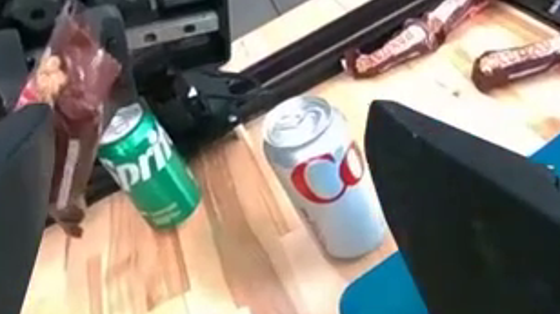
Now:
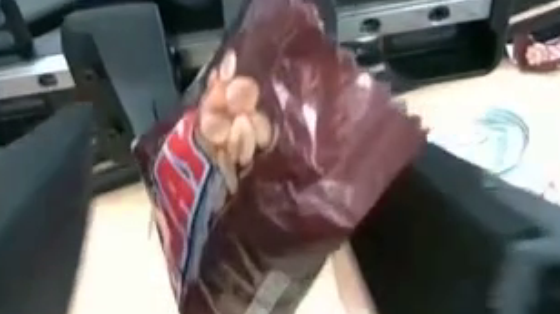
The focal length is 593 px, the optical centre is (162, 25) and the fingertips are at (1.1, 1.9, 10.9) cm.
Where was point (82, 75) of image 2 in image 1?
out of view
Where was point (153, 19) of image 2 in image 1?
[15, 38]
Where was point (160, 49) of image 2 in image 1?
[20, 57]
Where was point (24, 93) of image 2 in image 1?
out of view
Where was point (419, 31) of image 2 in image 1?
[183, 40]
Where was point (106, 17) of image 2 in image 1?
out of view
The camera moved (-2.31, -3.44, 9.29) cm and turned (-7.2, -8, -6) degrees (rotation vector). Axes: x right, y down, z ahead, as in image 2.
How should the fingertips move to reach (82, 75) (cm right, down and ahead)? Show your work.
In image 1: out of view, so can't triangulate
Depth ~ 17.2 cm
Right of the camera = (x - centre x) * depth / focal length = (82 - 162) * 17.2 / 593 = -2.3 cm
Down from the camera = (y - centre y) * depth / focal length = (75 - 25) * 17.2 / 593 = 1.5 cm
From the fingertips = (right, down, depth) - fingertips = (-2.3, 1.5, 17.2) - (1.1, 1.9, 10.9) = (-3.4, -0.4, 6.3) cm
Would closing now pinch that exact spot? no
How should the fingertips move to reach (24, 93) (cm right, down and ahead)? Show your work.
In image 1: out of view, so can't triangulate
Depth ~ 19.4 cm
Right of the camera = (x - centre x) * depth / focal length = (24 - 162) * 19.4 / 593 = -4.5 cm
Down from the camera = (y - centre y) * depth / focal length = (93 - 25) * 19.4 / 593 = 2.2 cm
From the fingertips = (right, down, depth) - fingertips = (-4.5, 2.2, 19.4) - (1.1, 1.9, 10.9) = (-5.6, 0.3, 8.5) cm
Would closing now pinch that exact spot? no
